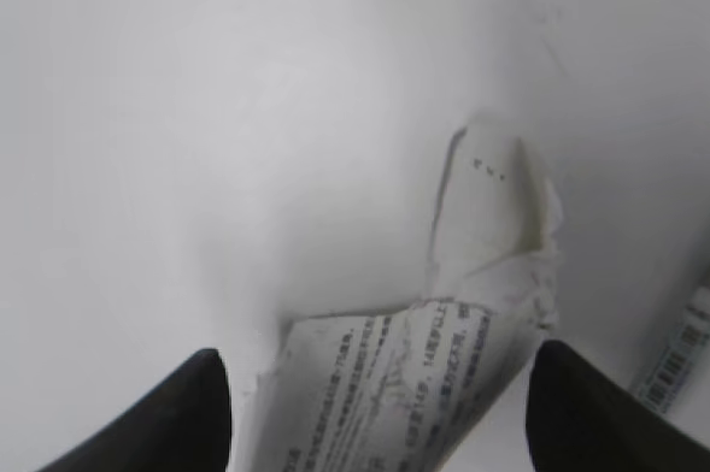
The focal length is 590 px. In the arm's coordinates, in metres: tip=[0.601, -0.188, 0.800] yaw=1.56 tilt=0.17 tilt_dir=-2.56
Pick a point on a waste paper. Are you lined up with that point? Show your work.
Waste paper: pixel (404, 403)
Spot straight below the gripper: (382, 390)
Gap right in the image ≈ 0.005 m
Gap up in the image ≈ 0.005 m, ignoring height (the point only appears below the landing spot because of the viewpoint)
Image right, in the arm's axes = (cos(yaw), sin(yaw)) = (cos(1.56), sin(1.56)) = (0.011, 1.000)
Image up, in the arm's axes = (-sin(yaw), cos(yaw)) = (-1.000, 0.011)
Move = gap right × image right + gap up × image up = 0.005 × (0.011, 1.000) + 0.005 × (-1.000, 0.011) = (-0.005, 0.005) m
Goal = tip + move = (0.601, -0.188) + (-0.005, 0.005) = (0.596, -0.183) m
Length of the move = √((-0.005)² + 0.005²) = 0.007 m
Lined up (within 0.02 m)? 0.007 < 0.02, so yes
